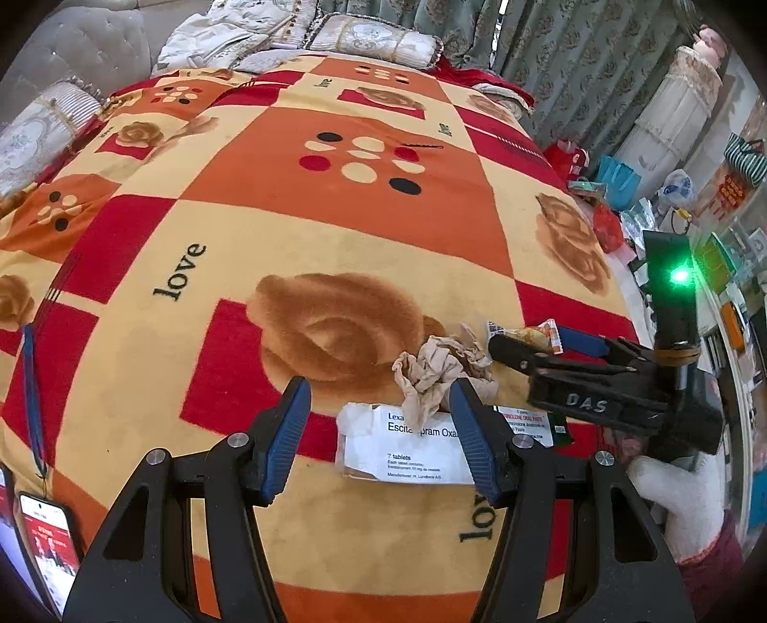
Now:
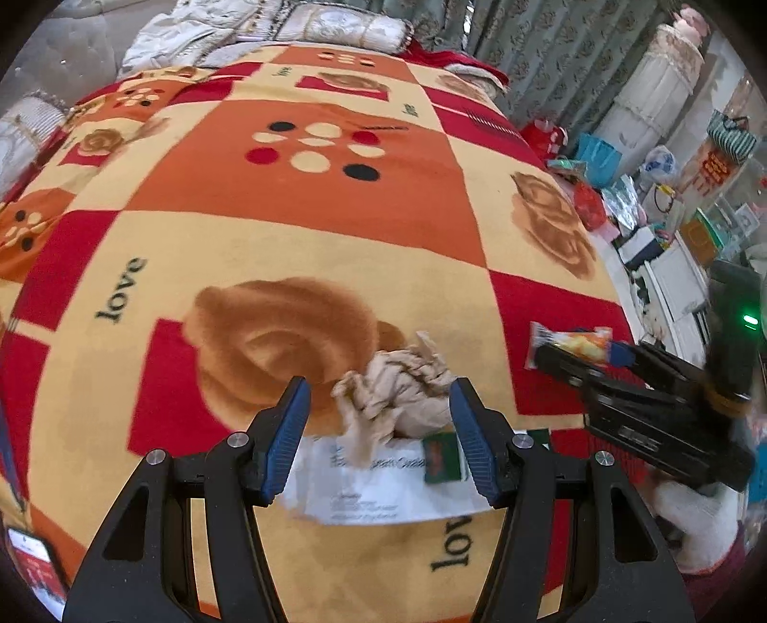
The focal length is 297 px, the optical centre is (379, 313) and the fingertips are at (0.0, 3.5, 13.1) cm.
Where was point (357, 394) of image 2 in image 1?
[411, 371]
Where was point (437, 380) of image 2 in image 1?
[477, 363]
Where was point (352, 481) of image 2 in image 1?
[404, 444]
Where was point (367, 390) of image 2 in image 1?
[421, 367]
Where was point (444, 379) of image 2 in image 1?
[482, 363]
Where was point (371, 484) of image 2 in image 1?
[420, 449]
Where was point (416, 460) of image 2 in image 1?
[456, 431]
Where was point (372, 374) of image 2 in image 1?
[425, 354]
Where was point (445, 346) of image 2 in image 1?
[481, 338]
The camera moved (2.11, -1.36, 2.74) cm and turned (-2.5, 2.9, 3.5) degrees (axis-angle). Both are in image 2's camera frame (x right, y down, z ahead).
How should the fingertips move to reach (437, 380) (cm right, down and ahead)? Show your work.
Same point in image 1: (477, 363)
Lens distortion: small
Corrected for the turn = (477, 363) rotated by (2.5, -2.9, -3.5) degrees = (462, 344)
Shift in y = 344 - 380 = -36 px
Pixels from centre = 344 - 313 = 31 px
Depth = (focal length · move down - pixels from centre · move ahead) / shift = (297 · (-1.36) - 31 · 2.74) / (-36) = (-403.92 - 84.94) / (-36) = -488.86 / (-36) = 13.6 cm
Right of the camera ≈ 2.8 cm
Down from the camera ≈ 3.2 cm
Offset = (right, down, depth) - fingertips = (2.8, 3.2, 13.6) - (0.0, 3.5, 13.1) = (2.8, -0.3, 0.5) cm
Would closing now pinch that exact spot? maybe
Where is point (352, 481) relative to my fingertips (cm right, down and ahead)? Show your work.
Same point in image 1: (404, 444)
Lens distortion: too large to triangulate
Estimated depth ≈ 11.3 cm
Right of the camera ≈ -1.2 cm
Down from the camera ≈ 7.2 cm
Offset = (right, down, depth) - fingertips = (-1.2, 7.2, 11.3) - (0.0, 3.5, 13.1) = (-1.2, 3.7, -1.8) cm
Would closing now pinch that exact spot? no
